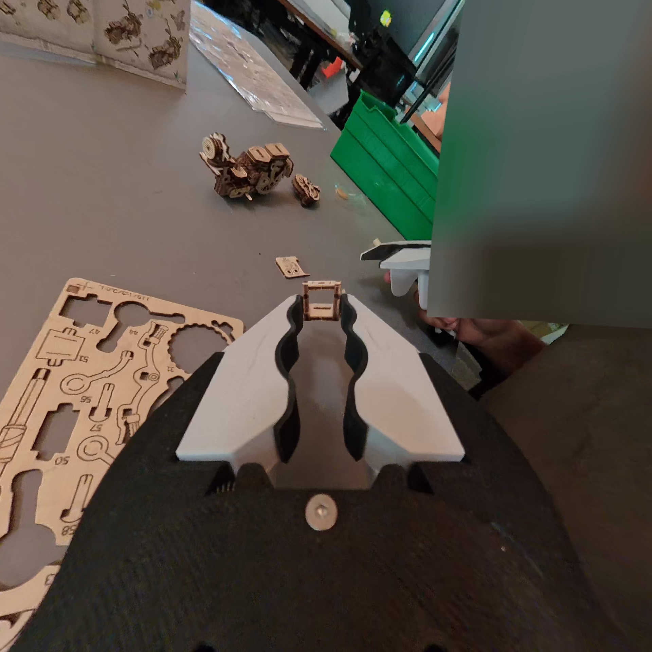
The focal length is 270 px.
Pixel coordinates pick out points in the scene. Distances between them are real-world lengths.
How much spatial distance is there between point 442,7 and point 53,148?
646.8cm

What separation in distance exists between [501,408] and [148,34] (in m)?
0.479

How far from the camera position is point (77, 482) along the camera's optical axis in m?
0.104

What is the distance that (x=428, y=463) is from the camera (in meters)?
0.063

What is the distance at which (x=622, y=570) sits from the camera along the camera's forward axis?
5.12 inches

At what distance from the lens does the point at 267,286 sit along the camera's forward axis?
0.224m

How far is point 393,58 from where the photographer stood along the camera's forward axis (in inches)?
102.19

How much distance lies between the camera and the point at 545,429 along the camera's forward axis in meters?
0.193

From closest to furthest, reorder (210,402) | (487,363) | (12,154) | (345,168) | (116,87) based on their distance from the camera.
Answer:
(210,402)
(12,154)
(116,87)
(487,363)
(345,168)

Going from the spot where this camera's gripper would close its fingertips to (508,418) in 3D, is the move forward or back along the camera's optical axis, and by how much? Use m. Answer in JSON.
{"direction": "forward", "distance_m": 0.076}

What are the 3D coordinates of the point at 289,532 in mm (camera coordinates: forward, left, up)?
(47, 6, -36)

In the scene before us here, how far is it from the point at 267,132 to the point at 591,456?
47.9 cm

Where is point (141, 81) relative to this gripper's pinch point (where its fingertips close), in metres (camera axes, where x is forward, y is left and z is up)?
(0.117, 0.182, 0.226)

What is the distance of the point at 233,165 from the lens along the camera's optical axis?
0.223 meters

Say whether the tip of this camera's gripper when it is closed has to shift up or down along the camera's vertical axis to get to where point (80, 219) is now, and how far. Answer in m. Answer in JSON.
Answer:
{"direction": "up", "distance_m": 0.048}

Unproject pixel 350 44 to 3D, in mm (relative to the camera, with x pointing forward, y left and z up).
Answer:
(2747, -244, 2825)

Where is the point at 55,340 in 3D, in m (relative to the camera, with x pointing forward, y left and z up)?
(0.121, 0.120, -0.006)

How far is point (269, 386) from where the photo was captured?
81mm

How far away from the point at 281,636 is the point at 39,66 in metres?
0.354

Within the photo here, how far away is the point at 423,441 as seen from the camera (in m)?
0.067

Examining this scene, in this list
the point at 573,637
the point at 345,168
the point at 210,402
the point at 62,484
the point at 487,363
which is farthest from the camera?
the point at 345,168

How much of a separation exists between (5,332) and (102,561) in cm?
12.4

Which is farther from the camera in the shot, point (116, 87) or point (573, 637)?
point (116, 87)

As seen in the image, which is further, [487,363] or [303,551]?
[487,363]

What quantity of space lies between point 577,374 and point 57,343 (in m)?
0.314

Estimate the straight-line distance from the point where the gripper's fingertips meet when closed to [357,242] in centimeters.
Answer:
24.4
